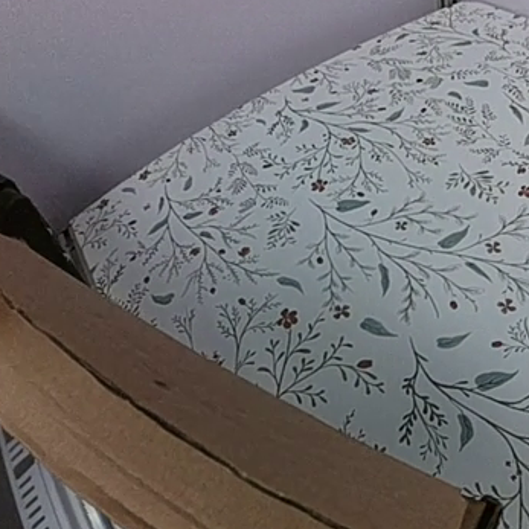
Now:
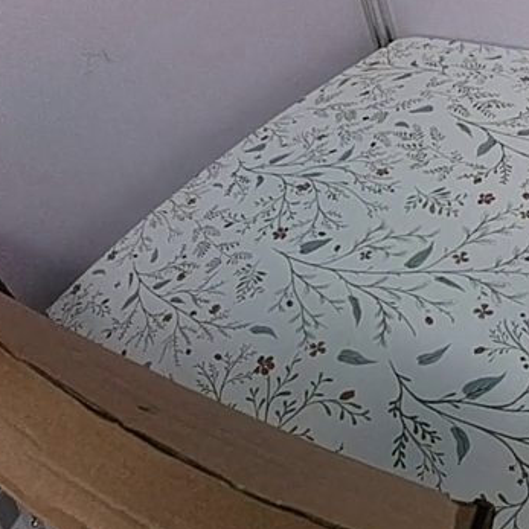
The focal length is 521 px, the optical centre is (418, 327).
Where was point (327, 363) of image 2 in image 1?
[349, 328]
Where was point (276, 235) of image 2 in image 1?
[315, 186]
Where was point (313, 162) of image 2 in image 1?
[360, 116]
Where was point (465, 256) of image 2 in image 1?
[498, 247]
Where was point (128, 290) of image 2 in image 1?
[157, 215]
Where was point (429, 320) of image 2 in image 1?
[453, 305]
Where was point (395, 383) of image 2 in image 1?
[412, 361]
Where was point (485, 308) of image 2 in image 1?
[509, 303]
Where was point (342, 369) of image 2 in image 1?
[363, 337]
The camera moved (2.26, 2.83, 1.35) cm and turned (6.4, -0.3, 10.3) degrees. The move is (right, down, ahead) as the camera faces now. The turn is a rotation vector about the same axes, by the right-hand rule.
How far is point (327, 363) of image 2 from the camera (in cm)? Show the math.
Match in image 1: (349, 328)
Lens distortion: small
Corrected for the turn = (349, 328) rotated by (-6.4, 0.3, -10.3) degrees = (358, 398)
Shift in y = 398 - 363 = 35 px
Pixels from centre = 398 - 327 = 71 px
Depth = (focal length * move down - pixels from centre * move ahead) / shift = (521 * 2.83 - 71 * 1.35) / 35 = (1474.43 - 95.85) / 35 = 1378.58 / 35 = 39.4 cm
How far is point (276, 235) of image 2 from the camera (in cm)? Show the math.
Match in image 1: (315, 186)
Lens distortion: too large to triangulate
Depth by eye ≈ 51.1 cm
